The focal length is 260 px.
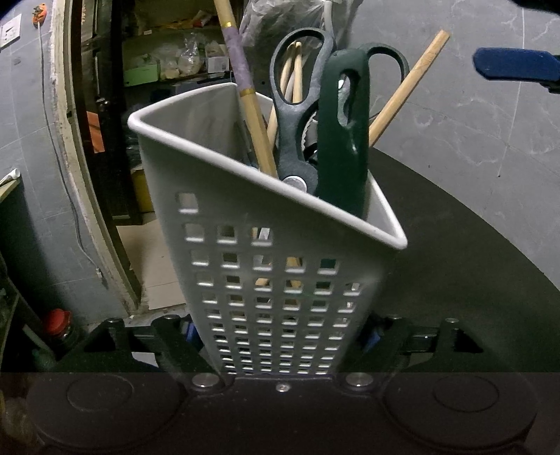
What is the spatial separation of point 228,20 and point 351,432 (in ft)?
0.531

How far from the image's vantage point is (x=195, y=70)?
5.167ft

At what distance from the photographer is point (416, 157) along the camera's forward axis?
1.700 feet

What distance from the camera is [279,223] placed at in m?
0.069

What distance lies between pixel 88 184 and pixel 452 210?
100.4 centimetres

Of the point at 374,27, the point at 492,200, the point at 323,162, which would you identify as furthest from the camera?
the point at 374,27

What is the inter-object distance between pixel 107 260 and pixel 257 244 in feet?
3.345

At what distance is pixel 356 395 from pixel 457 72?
0.553 m

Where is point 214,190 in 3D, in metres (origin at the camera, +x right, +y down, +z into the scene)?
(-0.017, -0.012, 0.063)

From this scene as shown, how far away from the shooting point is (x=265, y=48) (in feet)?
1.728

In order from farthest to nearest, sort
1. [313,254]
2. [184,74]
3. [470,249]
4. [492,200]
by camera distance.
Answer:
[184,74]
[492,200]
[470,249]
[313,254]

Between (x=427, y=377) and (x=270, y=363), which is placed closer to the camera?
(x=427, y=377)

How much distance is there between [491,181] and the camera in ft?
1.146

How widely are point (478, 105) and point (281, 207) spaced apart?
495mm

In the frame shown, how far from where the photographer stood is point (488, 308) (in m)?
0.218

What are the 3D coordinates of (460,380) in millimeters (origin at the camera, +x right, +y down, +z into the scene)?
(45, 36, 48)

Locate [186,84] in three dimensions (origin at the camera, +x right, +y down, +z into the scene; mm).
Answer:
(-416, -664, 928)

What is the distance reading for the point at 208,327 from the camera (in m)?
0.100

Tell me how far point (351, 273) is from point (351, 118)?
0.058 meters

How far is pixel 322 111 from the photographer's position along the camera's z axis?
3.67 inches

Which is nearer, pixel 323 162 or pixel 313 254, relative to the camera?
pixel 313 254

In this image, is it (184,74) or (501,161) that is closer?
(501,161)

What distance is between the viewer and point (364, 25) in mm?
515
